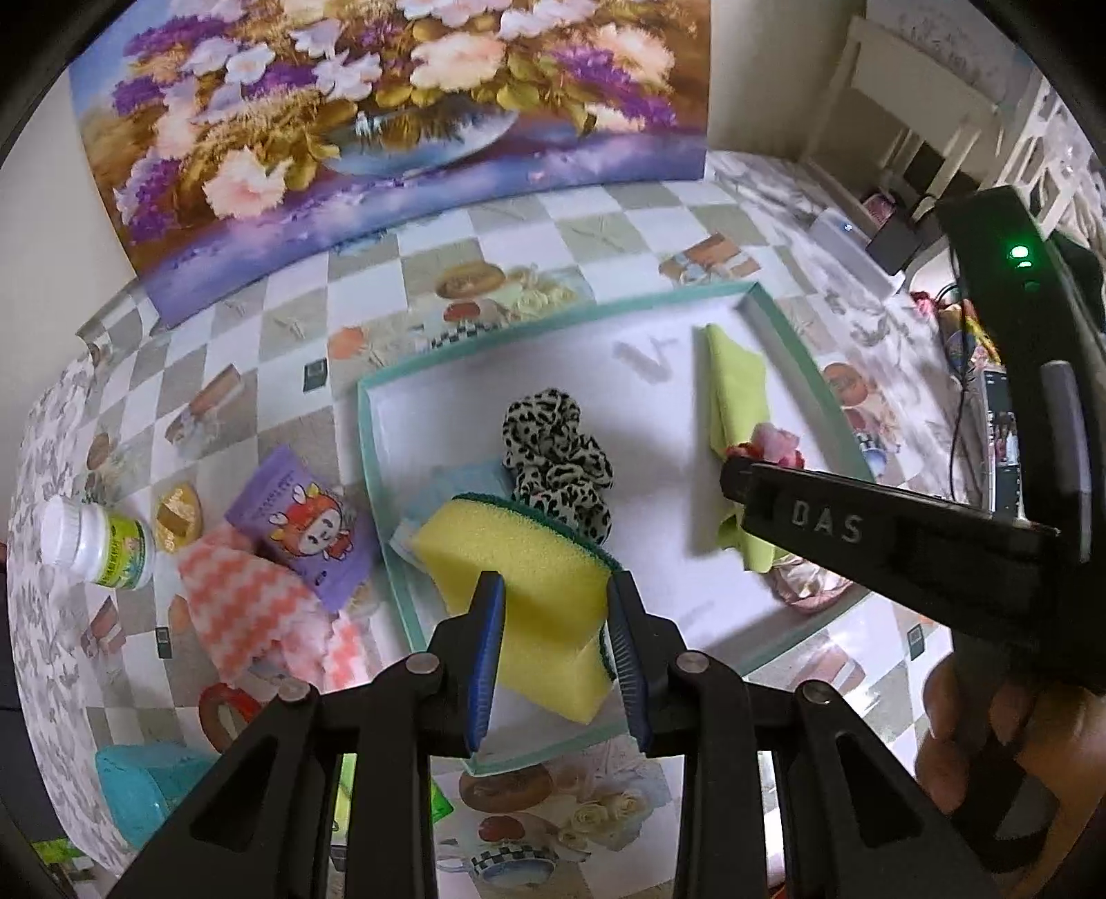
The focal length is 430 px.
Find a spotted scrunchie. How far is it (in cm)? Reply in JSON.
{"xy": [558, 466], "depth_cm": 21.8}
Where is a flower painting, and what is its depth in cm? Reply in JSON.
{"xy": [320, 163], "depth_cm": 24.4}
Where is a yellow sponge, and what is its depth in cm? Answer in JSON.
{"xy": [554, 575], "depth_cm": 12.5}
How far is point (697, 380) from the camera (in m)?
0.270
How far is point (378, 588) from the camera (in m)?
0.225
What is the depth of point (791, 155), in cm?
41.2
